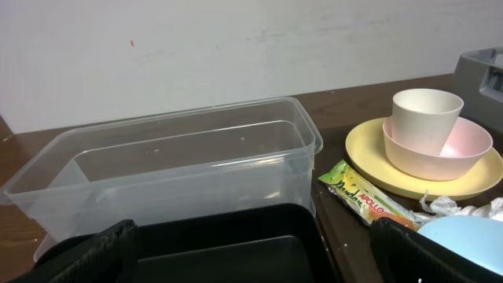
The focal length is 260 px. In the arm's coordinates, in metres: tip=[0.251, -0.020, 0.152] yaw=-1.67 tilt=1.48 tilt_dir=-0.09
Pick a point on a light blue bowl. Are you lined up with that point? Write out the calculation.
Light blue bowl: at (468, 234)
Spot straight below the gripper: below the picture
Offset right in the picture ≈ 0.176 m
Offset up in the picture ≈ 0.081 m
Picture right, in the arm's axes = (cos(yaw), sin(yaw)) = (cos(-1.67), sin(-1.67)) = (-0.099, -0.995)
Picture up, in the arm's axes = (-sin(yaw), cos(yaw)) = (0.995, -0.099)
Move = offset right * picture right + offset up * picture up = 0.176 * (-0.099, -0.995) + 0.081 * (0.995, -0.099) = (0.063, -0.183) m
Goal = tip + move = (0.251, -0.020) + (0.063, -0.183) = (0.314, -0.203) m
Distance to move = sqrt(0.063^2 + (-0.183)^2) = 0.194 m
Lined up (within 0.02 m)? 0.194 >= 0.02, so no
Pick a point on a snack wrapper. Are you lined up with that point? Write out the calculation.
Snack wrapper: at (362, 196)
Spot straight below the gripper: below the picture
Offset right in the picture ≈ 0.117 m
Offset up in the picture ≈ 0.160 m
Picture right, in the arm's axes = (cos(yaw), sin(yaw)) = (cos(-1.67), sin(-1.67)) = (-0.099, -0.995)
Picture up, in the arm's axes = (-sin(yaw), cos(yaw)) = (0.995, -0.099)
Move = offset right * picture right + offset up * picture up = 0.117 * (-0.099, -0.995) + 0.160 * (0.995, -0.099) = (0.148, -0.132) m
Goal = tip + move = (0.251, -0.020) + (0.148, -0.132) = (0.399, -0.152) m
Distance to move = sqrt(0.148^2 + (-0.132)^2) = 0.198 m
Lined up (within 0.02 m)? 0.198 >= 0.02, so no
